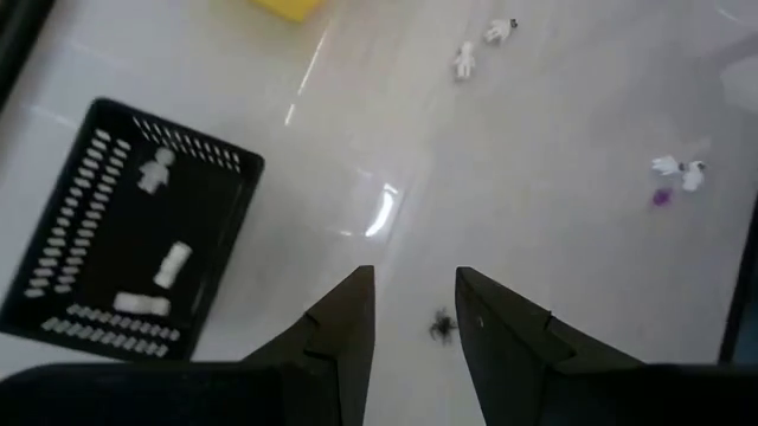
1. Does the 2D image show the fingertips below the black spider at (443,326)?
no
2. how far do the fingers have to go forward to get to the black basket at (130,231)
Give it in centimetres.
16.9
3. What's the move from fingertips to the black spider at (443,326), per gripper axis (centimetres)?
right: 4.5 / down: 15.9 / forward: 19.9
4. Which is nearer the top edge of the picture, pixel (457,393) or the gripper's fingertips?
the gripper's fingertips
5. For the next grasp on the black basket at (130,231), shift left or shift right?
left
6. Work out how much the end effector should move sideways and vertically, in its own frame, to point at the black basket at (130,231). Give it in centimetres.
left: 20.1 / down: 5.3
